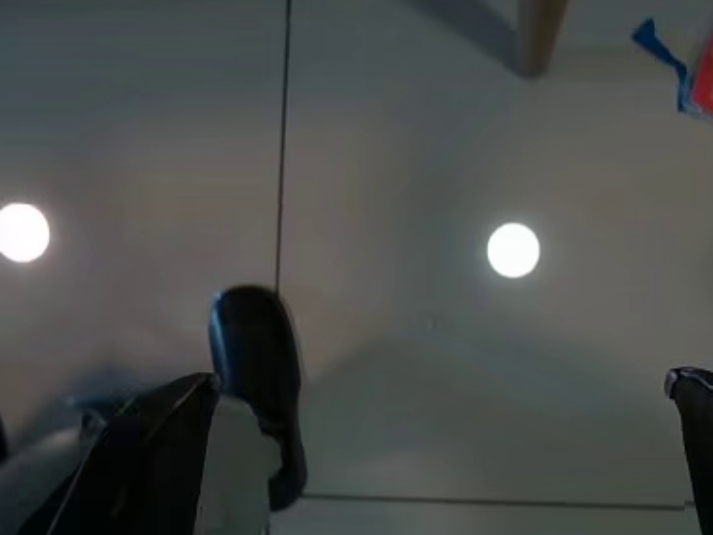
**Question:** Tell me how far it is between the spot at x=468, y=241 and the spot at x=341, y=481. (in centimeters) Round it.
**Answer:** 24

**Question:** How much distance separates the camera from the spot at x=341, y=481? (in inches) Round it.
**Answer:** 26

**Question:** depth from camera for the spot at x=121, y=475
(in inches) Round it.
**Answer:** 3

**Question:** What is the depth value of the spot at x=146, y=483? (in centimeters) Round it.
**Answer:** 8

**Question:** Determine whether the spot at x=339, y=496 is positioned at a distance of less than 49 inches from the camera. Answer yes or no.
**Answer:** yes

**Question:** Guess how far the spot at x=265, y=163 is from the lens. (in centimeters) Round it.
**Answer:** 66

